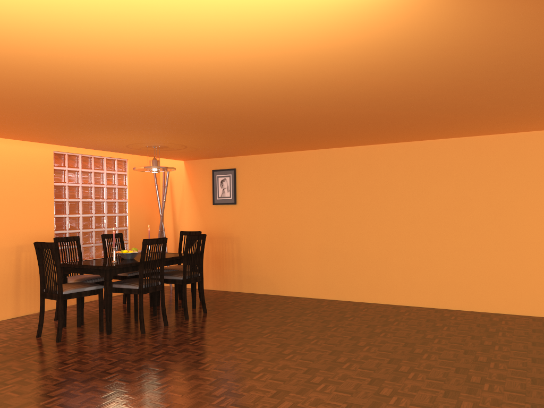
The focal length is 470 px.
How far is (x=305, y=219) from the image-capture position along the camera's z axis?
5.50 m

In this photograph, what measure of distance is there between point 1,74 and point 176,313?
120 inches

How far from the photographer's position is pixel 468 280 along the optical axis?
4.64 meters

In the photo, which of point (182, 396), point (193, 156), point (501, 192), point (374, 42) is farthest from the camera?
point (193, 156)

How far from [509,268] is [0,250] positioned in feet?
16.1

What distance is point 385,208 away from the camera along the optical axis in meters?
5.04

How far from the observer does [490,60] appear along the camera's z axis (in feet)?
7.26

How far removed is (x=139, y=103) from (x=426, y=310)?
3.39m

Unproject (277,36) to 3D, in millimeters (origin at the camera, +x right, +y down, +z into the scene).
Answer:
(20, -661, 1864)

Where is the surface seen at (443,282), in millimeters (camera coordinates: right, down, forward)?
(1732, 795, 4749)

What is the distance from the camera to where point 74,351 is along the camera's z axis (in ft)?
11.5

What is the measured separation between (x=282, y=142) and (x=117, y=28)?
3098 millimetres

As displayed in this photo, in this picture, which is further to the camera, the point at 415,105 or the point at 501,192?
the point at 501,192

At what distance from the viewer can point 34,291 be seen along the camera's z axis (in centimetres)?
490

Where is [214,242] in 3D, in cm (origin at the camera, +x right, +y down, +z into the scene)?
(-74, 50, 613)

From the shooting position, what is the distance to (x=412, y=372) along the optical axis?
295 centimetres

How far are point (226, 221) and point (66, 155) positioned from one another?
6.68 ft

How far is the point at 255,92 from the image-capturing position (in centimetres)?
274

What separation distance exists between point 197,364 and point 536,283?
3.20 m

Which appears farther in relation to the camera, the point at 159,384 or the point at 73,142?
the point at 73,142

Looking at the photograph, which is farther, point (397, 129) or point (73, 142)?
point (73, 142)

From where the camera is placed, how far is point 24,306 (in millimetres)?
4802

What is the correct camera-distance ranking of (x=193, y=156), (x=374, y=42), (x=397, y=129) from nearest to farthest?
(x=374, y=42) < (x=397, y=129) < (x=193, y=156)
